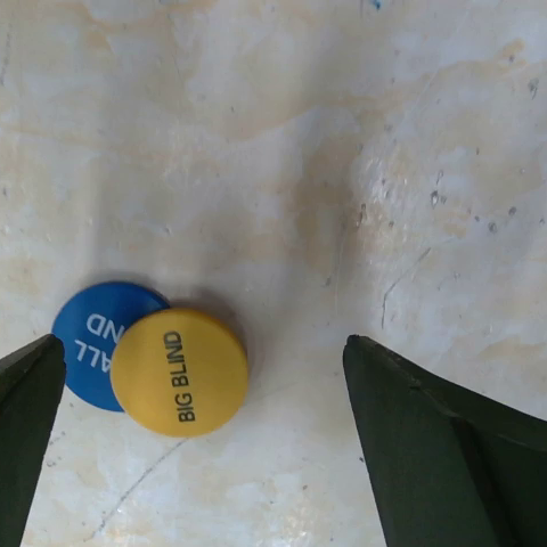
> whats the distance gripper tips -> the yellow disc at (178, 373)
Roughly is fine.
1in
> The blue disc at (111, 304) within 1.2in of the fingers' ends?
no
